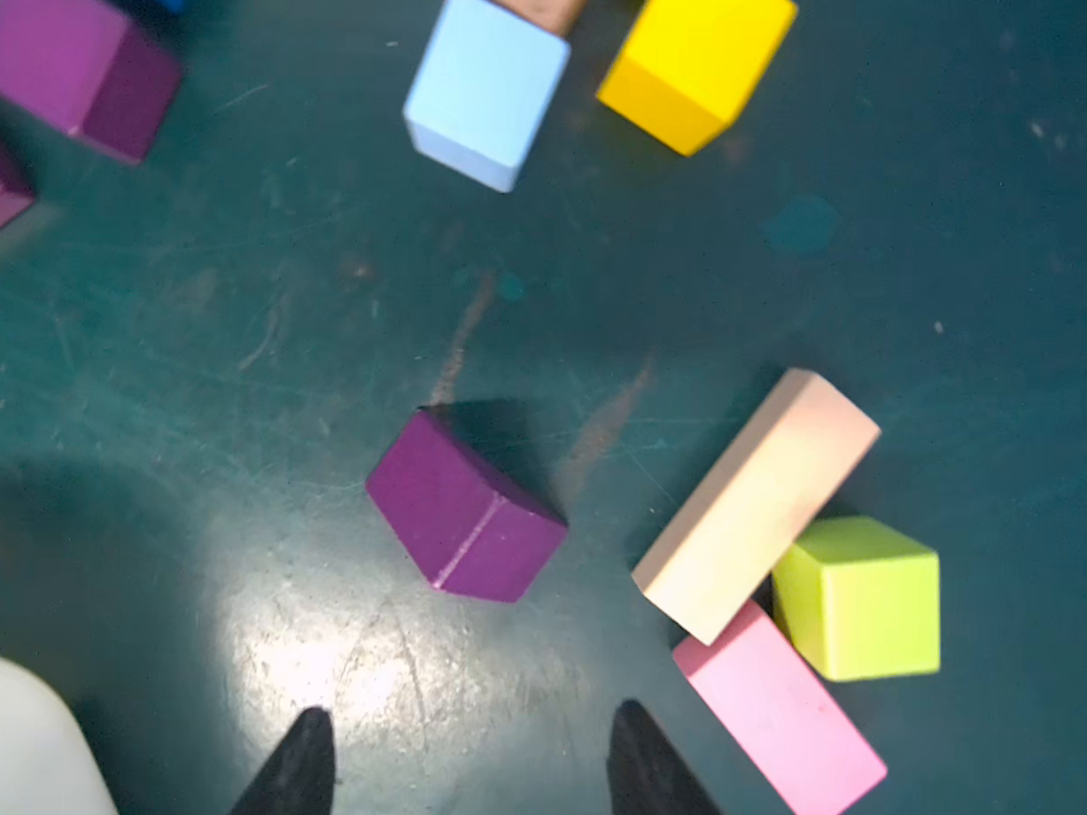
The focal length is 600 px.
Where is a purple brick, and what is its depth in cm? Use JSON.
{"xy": [465, 504], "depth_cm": 15.3}
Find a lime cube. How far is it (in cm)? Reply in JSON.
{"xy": [861, 596], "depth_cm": 15.2}
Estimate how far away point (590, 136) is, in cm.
16.8
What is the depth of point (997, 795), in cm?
19.1
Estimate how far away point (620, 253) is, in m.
0.172
